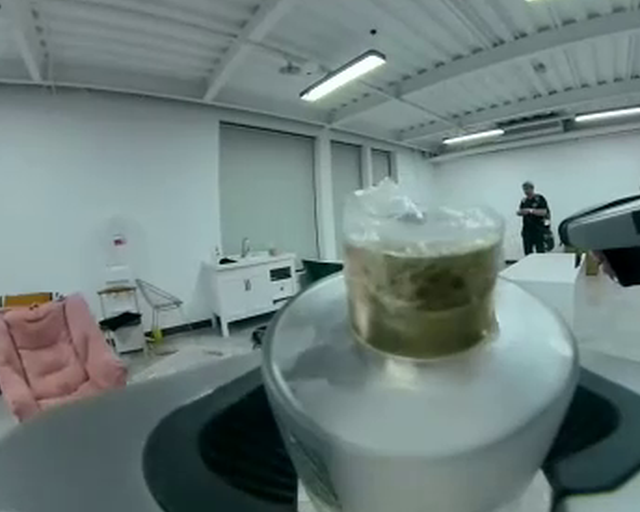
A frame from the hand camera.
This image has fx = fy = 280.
Depth estimate for the point at (613, 45), please.

The point at (613, 45) is at a depth of 131 cm.

what is distance of the point at (598, 148) to the camera

The estimated depth of the point at (598, 148) from the camera is 311 cm.

What is the depth value of the point at (467, 118)?

In camera coordinates, the point at (467, 118) has a depth of 395 cm.

